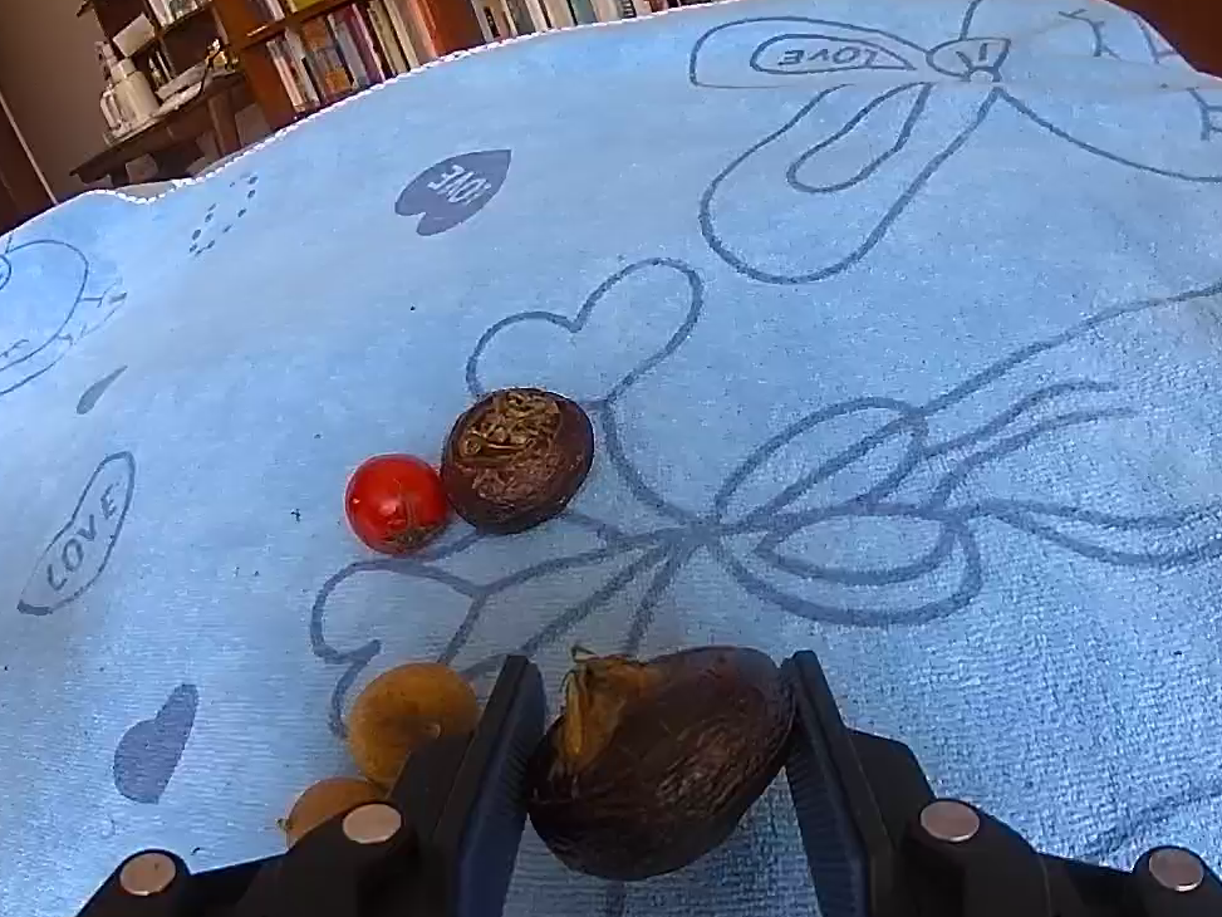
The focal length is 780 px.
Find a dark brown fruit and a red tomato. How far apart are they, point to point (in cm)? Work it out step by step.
Dark brown fruit: pixel (649, 763), depth ≈ 9.3 cm
Red tomato: pixel (398, 508), depth ≈ 18.4 cm
Difference in the image plane ≈ 7.0 cm
Depth difference = 18.4 - 9.3 = 9.1 cm
Total distance = sqrt(difference in the image plane^2 + depth difference^2) = sqrt(7.0^2 + 9.1^2) = 11.5 cm
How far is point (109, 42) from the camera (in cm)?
200.8
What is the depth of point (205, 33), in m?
1.931
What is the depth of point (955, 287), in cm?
20.7
